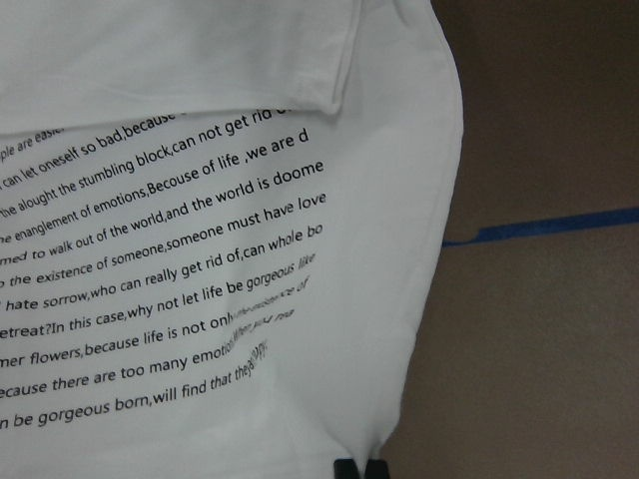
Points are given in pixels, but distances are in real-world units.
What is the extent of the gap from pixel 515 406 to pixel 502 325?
6.7cm

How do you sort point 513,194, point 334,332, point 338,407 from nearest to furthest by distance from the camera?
point 338,407 < point 334,332 < point 513,194

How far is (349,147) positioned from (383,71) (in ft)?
0.164

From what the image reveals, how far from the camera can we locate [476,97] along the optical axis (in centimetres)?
28.9

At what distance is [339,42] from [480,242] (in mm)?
161

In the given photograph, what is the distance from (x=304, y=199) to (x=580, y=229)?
179mm

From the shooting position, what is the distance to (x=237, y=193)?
29.4 cm

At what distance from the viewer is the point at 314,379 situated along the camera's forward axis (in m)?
0.212

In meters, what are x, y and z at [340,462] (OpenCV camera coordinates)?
(0.007, 0.082, 0.168)

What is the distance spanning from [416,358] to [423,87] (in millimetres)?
201

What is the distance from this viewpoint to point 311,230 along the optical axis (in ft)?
0.929

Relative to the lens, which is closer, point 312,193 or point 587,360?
point 312,193

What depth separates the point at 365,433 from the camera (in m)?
0.177

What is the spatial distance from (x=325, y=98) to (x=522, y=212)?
5.83 inches

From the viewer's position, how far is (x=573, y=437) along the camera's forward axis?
0.333m

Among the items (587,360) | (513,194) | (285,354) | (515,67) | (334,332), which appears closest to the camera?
(334,332)

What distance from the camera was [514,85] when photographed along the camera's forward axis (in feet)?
0.924

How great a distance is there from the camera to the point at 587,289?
0.308m

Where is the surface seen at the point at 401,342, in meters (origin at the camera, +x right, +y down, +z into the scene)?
(0.033, 0.043, 0.191)

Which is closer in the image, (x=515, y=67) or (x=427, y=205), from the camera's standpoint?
(x=427, y=205)

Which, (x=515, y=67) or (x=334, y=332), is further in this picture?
(x=515, y=67)

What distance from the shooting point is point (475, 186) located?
306 mm

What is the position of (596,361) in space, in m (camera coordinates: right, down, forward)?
(0.192, 0.086, 0.320)
